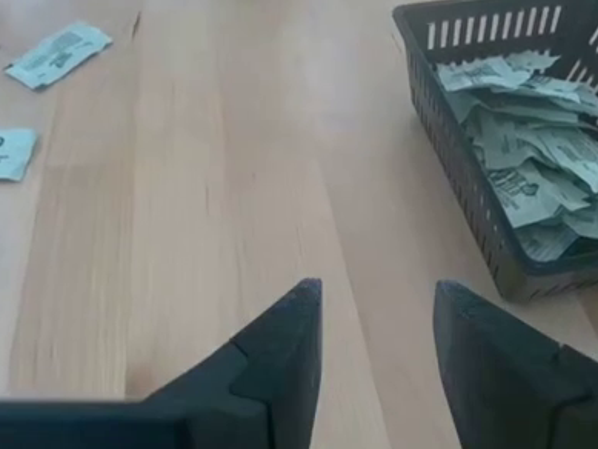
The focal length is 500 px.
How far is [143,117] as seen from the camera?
287mm

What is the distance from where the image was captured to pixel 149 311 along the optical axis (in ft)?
0.706

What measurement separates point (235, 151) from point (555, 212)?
0.159m

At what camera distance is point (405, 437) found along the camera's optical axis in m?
0.177

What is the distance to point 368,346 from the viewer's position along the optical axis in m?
0.198

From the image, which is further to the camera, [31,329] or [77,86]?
[77,86]

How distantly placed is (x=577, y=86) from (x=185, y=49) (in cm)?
23.0

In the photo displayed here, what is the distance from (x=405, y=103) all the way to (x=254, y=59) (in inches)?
3.95

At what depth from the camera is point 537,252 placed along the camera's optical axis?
199 millimetres

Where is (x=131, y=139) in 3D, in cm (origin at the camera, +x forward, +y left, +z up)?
(27.8, 9.1, 4.7)

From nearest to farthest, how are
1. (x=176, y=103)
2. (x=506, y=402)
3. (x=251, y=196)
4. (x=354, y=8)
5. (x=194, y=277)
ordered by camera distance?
(x=506, y=402) → (x=194, y=277) → (x=251, y=196) → (x=176, y=103) → (x=354, y=8)

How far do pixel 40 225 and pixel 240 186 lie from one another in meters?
0.097

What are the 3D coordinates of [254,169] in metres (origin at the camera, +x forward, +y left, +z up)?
(0.259, 0.023, 0.028)

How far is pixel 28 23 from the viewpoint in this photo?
0.351 meters

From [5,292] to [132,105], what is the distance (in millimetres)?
125

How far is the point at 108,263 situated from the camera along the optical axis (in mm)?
231

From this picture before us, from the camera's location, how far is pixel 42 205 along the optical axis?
254mm

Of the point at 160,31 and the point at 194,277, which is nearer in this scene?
the point at 194,277

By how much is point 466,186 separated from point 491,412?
0.460 ft

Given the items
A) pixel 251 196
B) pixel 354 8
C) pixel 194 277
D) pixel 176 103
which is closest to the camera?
pixel 194 277

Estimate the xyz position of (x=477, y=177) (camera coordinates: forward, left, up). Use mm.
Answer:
(181, -67, 17)

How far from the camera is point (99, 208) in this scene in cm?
25.0

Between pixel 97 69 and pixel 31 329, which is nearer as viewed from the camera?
pixel 31 329
